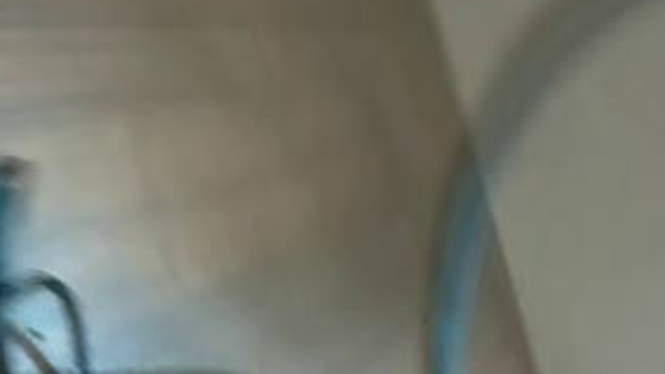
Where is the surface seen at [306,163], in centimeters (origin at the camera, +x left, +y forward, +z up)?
(1.9, 53.2, 1.5)

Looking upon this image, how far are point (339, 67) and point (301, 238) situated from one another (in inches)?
6.30

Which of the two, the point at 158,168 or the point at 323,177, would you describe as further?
the point at 323,177

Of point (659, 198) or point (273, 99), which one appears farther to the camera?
point (659, 198)

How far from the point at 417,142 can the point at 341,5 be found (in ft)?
0.46

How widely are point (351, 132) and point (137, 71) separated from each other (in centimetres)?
21.8

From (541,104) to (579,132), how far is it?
1.75 inches

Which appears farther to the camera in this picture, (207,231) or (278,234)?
(278,234)

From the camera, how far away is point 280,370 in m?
0.45

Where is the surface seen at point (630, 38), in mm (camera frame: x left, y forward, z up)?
(-262, 727, 128)

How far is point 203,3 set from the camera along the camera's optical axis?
0.47m

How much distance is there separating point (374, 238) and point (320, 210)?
7.3cm

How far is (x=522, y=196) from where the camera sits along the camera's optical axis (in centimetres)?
79.7

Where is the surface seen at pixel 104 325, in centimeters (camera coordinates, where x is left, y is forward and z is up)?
(10.9, 34.9, -6.6)

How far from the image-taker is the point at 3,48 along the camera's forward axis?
1.114 feet

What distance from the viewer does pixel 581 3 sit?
0.74m

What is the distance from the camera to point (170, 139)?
42.0 centimetres

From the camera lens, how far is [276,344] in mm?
457

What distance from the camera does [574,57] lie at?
2.464 ft

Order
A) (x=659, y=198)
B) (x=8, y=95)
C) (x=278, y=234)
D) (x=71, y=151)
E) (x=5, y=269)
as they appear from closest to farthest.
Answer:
(x=5, y=269)
(x=8, y=95)
(x=71, y=151)
(x=278, y=234)
(x=659, y=198)

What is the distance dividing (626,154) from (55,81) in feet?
1.83

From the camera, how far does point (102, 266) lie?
1.171ft

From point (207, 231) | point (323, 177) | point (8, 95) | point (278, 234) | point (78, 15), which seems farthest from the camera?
point (323, 177)
